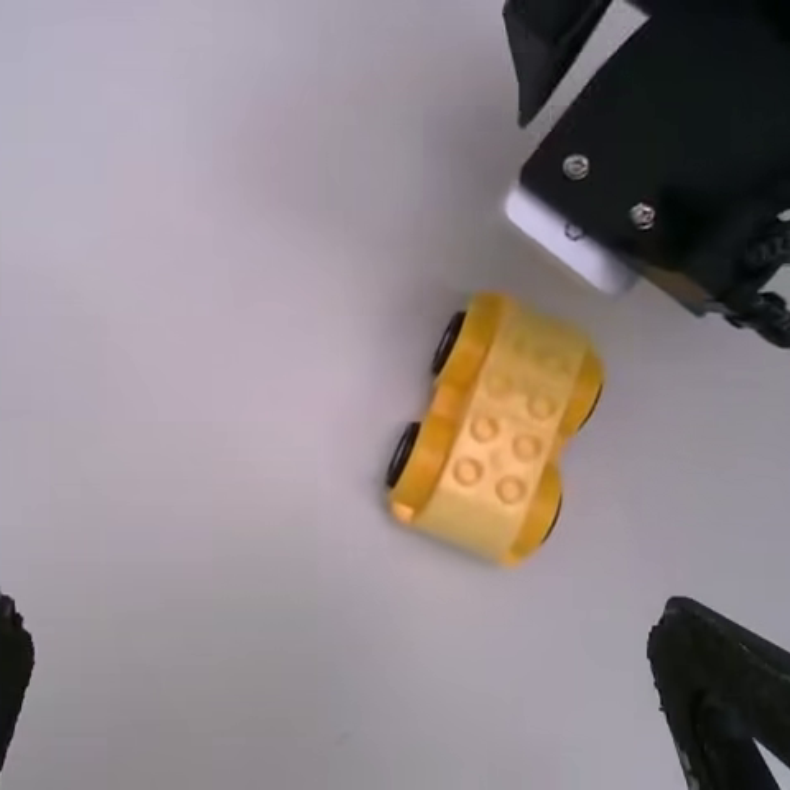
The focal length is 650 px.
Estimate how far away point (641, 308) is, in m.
0.274
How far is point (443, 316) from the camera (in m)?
0.270
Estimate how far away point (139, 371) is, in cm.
26.0
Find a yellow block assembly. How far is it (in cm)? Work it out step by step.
Location: (473, 476)
Edge pixels: (452, 542), (544, 318)
Apparent size = sqrt((544 - 452)^2 + (542 - 318)^2) = 242 px
Actual size ≈ 8.7 cm
Depth = focal length * actual size / apparent size = 650 * 8.7 / 242 = 23.4 cm
